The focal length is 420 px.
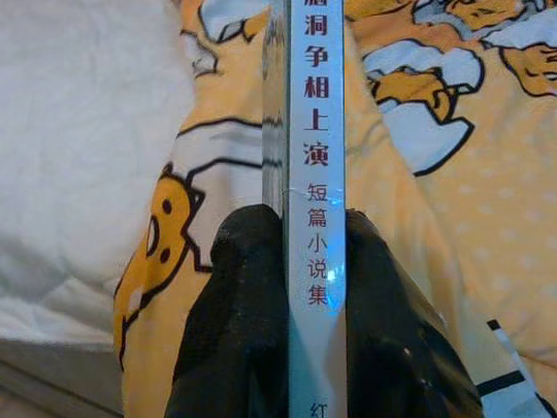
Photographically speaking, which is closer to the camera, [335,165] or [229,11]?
[335,165]

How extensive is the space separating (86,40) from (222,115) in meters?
0.457

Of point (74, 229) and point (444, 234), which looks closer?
point (444, 234)

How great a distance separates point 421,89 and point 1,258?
461mm

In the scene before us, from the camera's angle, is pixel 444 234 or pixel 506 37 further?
pixel 506 37

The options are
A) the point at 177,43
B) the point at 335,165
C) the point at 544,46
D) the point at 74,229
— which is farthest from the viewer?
the point at 177,43

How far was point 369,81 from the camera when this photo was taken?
1.534 feet

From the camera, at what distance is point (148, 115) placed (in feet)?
1.622

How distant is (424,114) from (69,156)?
0.379 m

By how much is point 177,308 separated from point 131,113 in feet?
0.966

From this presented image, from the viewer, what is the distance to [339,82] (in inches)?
3.03

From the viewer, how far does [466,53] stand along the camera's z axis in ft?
1.590

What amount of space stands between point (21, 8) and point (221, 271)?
3.243 feet

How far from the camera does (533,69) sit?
1.491 feet

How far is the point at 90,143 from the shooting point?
1.537ft

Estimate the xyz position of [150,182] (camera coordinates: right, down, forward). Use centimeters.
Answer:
(-12.7, -2.6, 41.3)

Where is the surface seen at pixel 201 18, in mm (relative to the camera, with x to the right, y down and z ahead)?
(-100, -249, 541)

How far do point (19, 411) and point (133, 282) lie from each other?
768mm

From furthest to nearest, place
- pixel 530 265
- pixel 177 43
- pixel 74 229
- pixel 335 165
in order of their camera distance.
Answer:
pixel 177 43, pixel 74 229, pixel 530 265, pixel 335 165

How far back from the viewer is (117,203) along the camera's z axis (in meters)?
0.401

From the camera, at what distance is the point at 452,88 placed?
0.442 metres

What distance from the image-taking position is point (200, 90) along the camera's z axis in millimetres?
506

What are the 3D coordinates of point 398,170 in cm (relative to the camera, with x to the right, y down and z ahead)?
(10.0, -3.1, 35.4)
